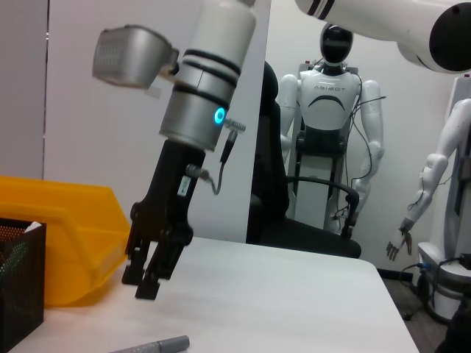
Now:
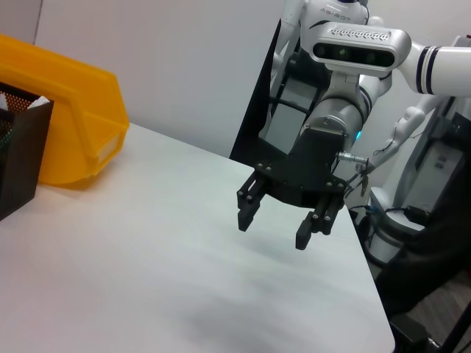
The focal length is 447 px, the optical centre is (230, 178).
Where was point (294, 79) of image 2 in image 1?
[308, 155]
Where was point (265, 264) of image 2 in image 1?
[286, 343]
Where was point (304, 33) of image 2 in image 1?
[304, 111]
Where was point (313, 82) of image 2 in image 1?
[326, 154]
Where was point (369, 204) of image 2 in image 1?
[420, 261]
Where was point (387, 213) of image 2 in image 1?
[441, 267]
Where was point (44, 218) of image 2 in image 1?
[52, 340]
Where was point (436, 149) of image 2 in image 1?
[469, 190]
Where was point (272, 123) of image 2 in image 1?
[298, 201]
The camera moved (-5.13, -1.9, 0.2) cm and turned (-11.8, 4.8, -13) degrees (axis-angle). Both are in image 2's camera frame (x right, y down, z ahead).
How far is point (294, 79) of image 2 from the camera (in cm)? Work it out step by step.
In image 1: (308, 155)
Lens distortion: small
Corrected for the turn = (308, 155) rotated by (11.8, -4.8, 13) degrees = (285, 76)
Shift in x = 285 - 294 = -9 px, too small to triangulate
Depth ≈ 248.1 cm
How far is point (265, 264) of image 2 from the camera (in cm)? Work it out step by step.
In image 1: (286, 343)
Lens distortion: small
Corrected for the turn = (286, 343) rotated by (11.8, -4.8, 13) degrees = (220, 248)
Shift in x = 220 - 265 = -45 px
Pixels from centre = 220 - 230 = -10 px
Depth = (focal length × move right - pixels from centre × move ahead) / shift = (447 × (-5.13) - (-10) × 0.2) / (-45) = (-2293.11 - (-2)) / (-45) = -2291.11 / (-45) = 50.9 cm
